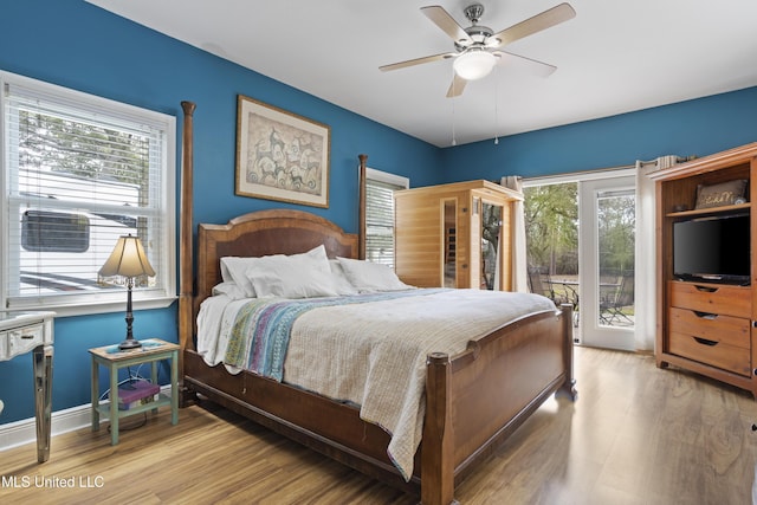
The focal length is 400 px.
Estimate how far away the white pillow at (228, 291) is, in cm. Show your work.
Endpoints: (212, 290), (246, 296)
True size ≈ 24.6 cm
Size in pixels = √((246 − 212)² + (296 − 290)²) = 35 px
Depth = focal length × true size / size in pixels = 400 × 24.6 / 35 = 281.1 cm
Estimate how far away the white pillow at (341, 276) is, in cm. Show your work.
Endpoints: (330, 259), (353, 295)
True size ≈ 37.1 cm
Size in pixels = √((353 − 330)² + (295 − 259)²) = 43 px
Depth = focal length × true size / size in pixels = 400 × 37.1 / 43 = 345.1 cm
